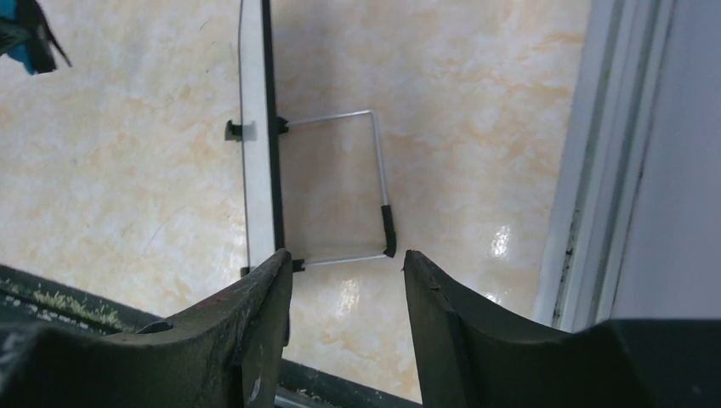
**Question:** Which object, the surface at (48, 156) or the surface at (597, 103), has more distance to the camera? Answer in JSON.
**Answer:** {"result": "surface at (48, 156)"}

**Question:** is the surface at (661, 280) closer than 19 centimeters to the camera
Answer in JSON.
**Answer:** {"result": false}

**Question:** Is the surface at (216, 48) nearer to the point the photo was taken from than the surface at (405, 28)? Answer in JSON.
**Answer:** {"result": false}

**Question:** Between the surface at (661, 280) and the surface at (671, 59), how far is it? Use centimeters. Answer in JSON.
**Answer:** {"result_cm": 21.2}

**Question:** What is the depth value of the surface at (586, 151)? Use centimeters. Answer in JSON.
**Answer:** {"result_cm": 34.1}

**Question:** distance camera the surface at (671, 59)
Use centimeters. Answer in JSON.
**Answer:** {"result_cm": 35.2}

